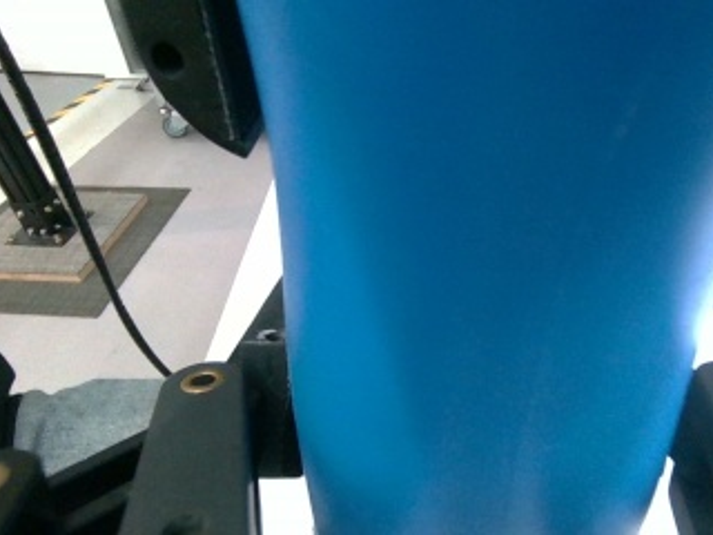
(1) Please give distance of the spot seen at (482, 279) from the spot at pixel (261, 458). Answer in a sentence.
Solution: I'd say 5.2 cm.
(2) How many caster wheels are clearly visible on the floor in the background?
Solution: One caster wheel is clearly visible in the background.
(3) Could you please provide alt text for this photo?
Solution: A smooth blue object fills much of a wrist-camera view, with black gripper parts around it and a pale floor with a dark mat in the background.
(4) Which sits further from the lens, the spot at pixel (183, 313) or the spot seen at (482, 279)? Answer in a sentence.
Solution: The spot at pixel (183, 313), it's more distant.
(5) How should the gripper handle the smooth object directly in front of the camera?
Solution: It should close evenly on both sides of the object with a gentle but firm grip, as the smooth surface may slip.
